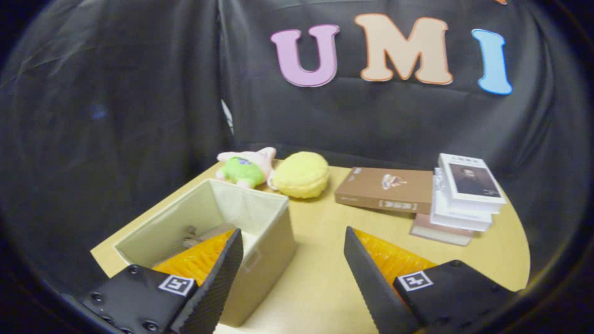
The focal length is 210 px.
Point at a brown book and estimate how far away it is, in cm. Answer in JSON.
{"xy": [381, 188], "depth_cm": 51.4}
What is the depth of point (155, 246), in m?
0.29
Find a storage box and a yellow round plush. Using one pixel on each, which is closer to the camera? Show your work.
Storage box: at (218, 203), depth ≈ 43.9 cm
Yellow round plush: at (300, 179), depth ≈ 55.4 cm
Compare the depths: 43.9 < 55.4
Closer to the camera: storage box
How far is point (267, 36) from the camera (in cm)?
81.7
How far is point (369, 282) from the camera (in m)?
0.08
